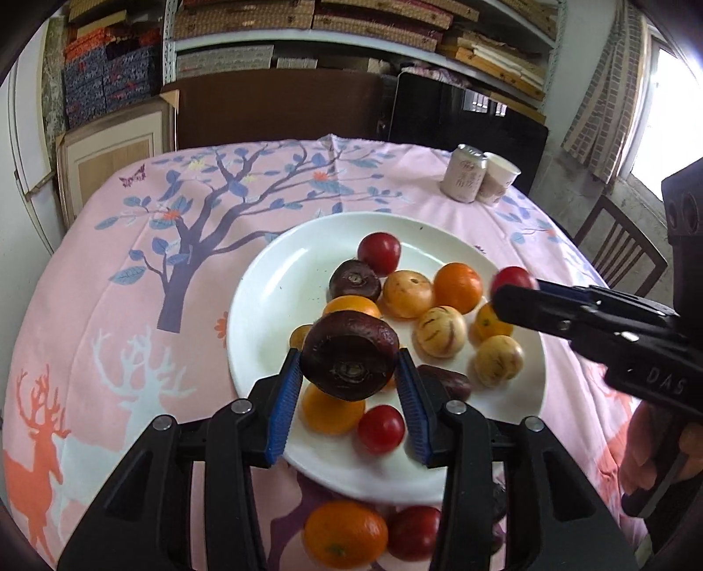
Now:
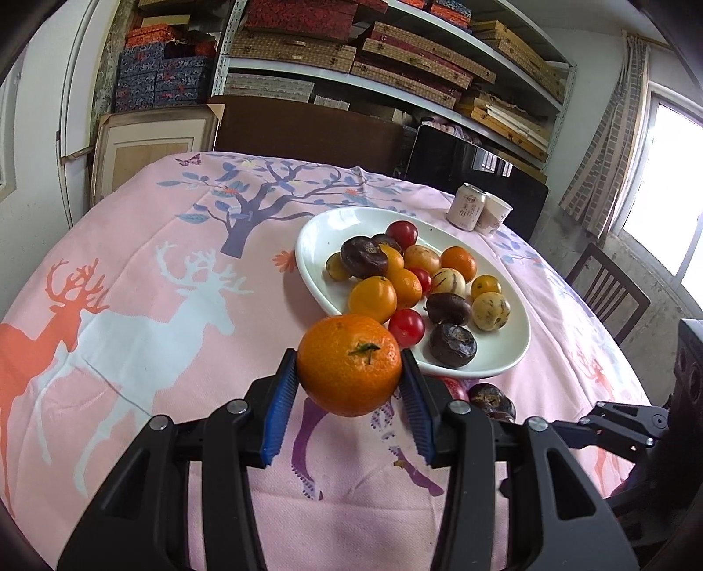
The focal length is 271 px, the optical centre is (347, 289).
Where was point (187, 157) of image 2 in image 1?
[132, 172]
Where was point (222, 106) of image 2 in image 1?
[176, 92]
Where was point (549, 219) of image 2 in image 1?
[552, 161]
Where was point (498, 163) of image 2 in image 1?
[490, 104]
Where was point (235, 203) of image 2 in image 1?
[174, 235]
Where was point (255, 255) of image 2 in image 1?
[195, 324]
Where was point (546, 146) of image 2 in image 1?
[542, 84]
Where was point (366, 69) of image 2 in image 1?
[329, 21]
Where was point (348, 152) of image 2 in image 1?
[323, 112]
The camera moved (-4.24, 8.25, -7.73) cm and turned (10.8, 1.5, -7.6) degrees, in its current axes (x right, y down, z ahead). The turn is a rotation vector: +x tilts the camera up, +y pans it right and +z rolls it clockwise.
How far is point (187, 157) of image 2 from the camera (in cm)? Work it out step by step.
Match in image 1: (132, 172)
Lens distortion: too large to triangulate
Depth by eye ≈ 46.8 cm
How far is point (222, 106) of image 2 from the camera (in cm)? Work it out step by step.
Match in image 1: (176, 92)
Lens distortion: too large to triangulate
Depth by eye ≈ 84.3 cm
